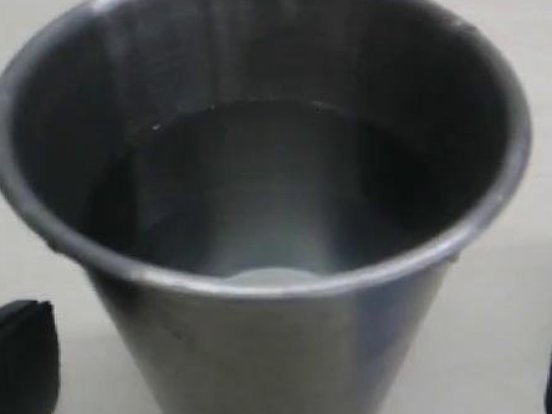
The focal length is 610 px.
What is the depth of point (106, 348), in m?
0.209
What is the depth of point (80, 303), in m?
0.220
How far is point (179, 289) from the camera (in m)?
0.080
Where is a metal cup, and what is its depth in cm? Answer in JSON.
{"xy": [269, 316], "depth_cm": 8.4}
